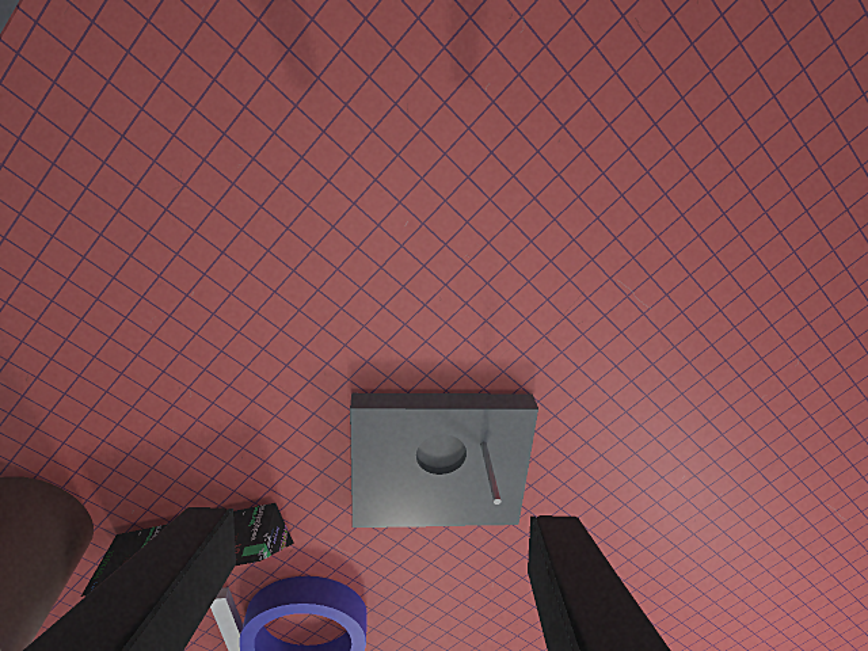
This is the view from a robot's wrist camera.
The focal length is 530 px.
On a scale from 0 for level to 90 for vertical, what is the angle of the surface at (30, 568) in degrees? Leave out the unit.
89

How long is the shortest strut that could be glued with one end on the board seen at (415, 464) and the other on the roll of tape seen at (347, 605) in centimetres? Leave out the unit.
7.6

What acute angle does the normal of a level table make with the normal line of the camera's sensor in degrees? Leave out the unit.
27

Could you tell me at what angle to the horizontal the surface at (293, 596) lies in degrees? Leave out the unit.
90

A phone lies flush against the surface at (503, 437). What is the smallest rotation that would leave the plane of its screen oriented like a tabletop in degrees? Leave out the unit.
0

